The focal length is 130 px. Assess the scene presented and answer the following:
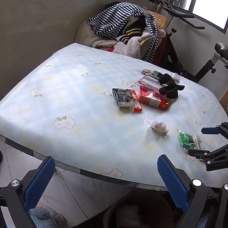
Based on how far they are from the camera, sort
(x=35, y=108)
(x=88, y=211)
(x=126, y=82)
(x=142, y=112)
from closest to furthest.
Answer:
1. (x=35, y=108)
2. (x=142, y=112)
3. (x=126, y=82)
4. (x=88, y=211)

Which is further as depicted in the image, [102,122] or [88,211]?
[88,211]

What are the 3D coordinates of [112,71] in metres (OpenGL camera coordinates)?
(-0.005, 0.153, -0.446)

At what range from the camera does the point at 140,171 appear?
0.717 feet

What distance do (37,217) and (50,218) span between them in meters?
0.066

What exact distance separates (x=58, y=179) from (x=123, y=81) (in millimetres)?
587

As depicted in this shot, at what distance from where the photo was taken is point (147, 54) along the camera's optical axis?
0.765 metres

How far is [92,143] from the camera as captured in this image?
0.235m

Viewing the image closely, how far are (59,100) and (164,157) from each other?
273 millimetres

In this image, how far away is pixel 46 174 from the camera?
83 millimetres

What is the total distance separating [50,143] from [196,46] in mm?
1481

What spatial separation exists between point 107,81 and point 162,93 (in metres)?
0.174

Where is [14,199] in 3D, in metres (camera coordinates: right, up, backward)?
(-0.054, -0.047, -0.042)

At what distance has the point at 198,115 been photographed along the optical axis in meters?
0.387

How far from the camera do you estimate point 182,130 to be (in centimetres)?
31.3

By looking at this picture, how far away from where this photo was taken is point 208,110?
439mm

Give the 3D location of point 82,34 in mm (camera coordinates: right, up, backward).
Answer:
(-228, 621, -836)

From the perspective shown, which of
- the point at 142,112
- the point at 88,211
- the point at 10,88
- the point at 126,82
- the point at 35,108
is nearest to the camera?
the point at 35,108

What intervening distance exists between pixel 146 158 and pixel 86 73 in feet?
1.033

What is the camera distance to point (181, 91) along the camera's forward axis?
475 millimetres

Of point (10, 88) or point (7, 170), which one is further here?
point (10, 88)

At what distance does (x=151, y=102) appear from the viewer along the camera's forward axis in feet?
1.143
